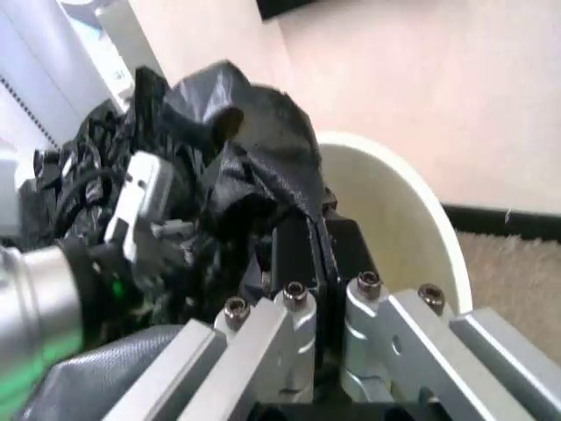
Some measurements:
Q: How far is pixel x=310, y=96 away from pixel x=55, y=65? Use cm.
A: 105.7
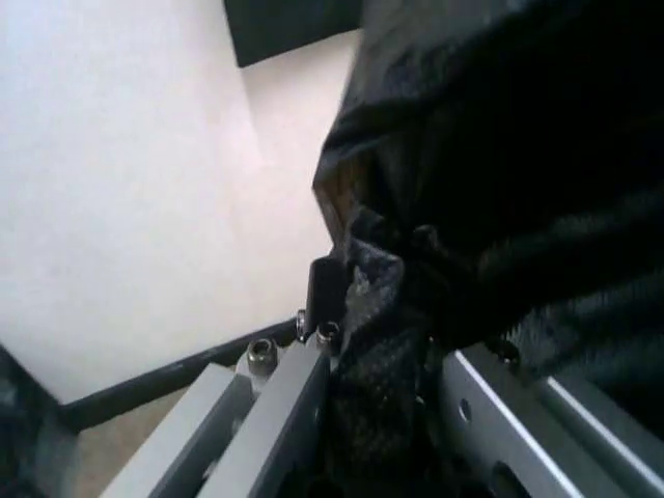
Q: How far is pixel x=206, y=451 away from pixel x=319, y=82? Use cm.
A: 38.9
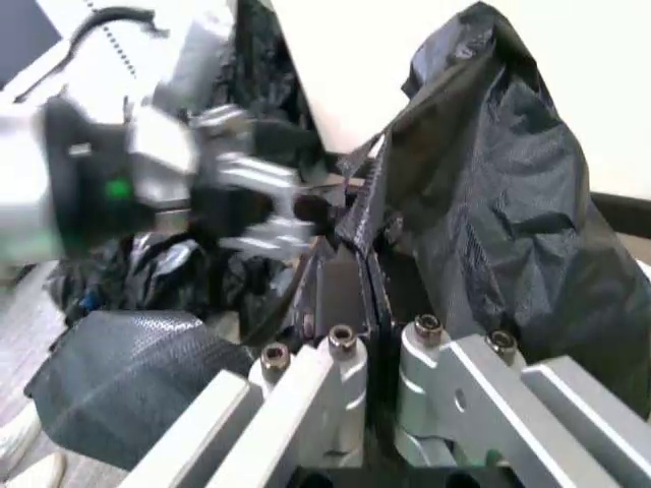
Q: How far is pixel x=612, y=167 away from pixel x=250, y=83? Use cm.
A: 74.4
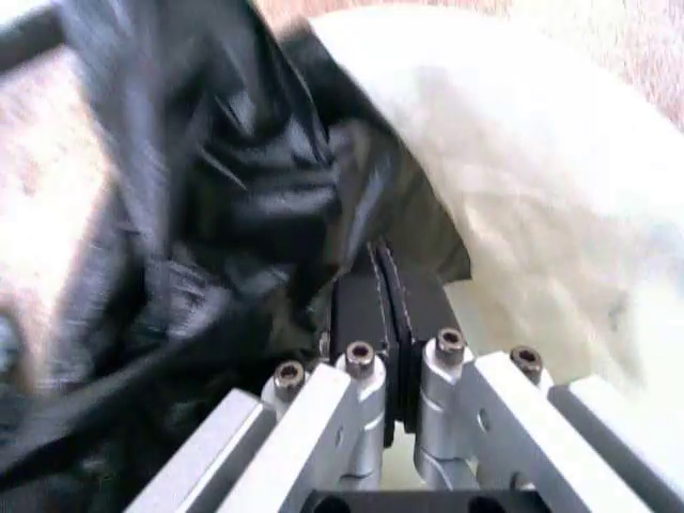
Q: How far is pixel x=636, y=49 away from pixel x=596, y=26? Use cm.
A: 3.9
